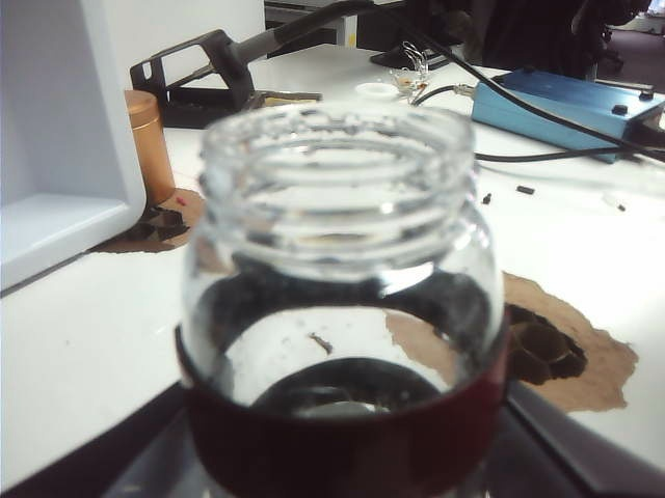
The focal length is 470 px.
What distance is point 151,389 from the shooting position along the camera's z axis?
0.699 feet

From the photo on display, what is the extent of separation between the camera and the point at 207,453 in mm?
85

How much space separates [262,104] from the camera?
474 mm

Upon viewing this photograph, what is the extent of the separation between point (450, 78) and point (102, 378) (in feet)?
1.656

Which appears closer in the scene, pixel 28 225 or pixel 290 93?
pixel 28 225

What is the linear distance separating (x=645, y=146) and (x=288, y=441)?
16.54 inches

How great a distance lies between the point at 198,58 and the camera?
0.479m

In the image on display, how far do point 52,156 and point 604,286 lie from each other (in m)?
0.321

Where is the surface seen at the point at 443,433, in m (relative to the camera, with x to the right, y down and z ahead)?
(0.018, 0.032, 0.081)

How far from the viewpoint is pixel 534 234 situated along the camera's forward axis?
1.005 ft

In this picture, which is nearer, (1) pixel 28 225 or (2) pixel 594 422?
(2) pixel 594 422

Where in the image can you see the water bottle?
(343, 271)

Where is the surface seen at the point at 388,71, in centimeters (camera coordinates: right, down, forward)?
(5.9, -22.9, 60.2)

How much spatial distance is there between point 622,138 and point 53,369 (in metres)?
0.424

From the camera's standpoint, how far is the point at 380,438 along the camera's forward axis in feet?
0.250

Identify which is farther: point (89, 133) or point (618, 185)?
point (618, 185)

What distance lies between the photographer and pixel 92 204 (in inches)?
11.33

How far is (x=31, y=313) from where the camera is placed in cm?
25.2
